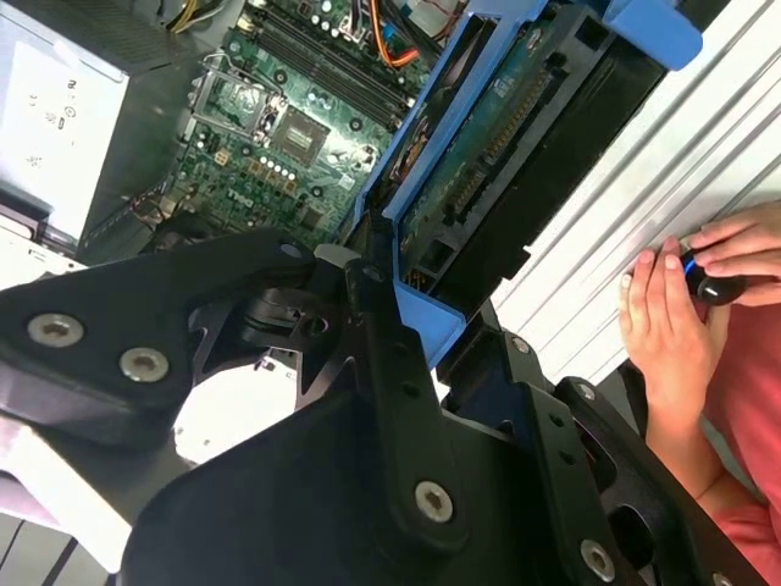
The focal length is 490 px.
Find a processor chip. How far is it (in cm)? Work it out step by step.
Location: (299, 137)
Endpoints: (280, 125), (320, 149)
Apparent size = √((320 - 280)² + (149 - 125)²) = 47 px
True size ≈ 4.1 cm
Distance from the camera = focal length · true size / apparent size = 490 · 4.1 / 47 = 42.7 cm
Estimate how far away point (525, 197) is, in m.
0.118
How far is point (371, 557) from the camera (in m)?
0.063
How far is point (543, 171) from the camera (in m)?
0.115
